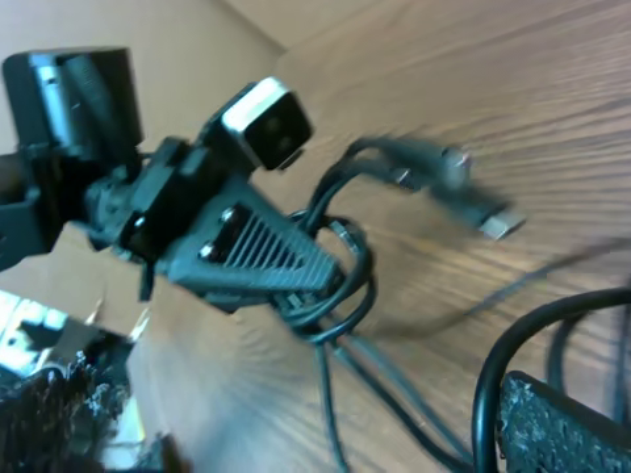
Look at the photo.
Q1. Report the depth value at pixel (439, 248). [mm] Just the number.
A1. 359

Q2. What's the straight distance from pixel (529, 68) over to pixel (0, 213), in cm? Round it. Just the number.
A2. 41

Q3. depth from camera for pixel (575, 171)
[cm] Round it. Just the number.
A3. 29

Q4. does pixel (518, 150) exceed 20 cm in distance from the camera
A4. Yes.

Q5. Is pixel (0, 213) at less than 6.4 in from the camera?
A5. No.

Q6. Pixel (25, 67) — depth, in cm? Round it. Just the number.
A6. 23

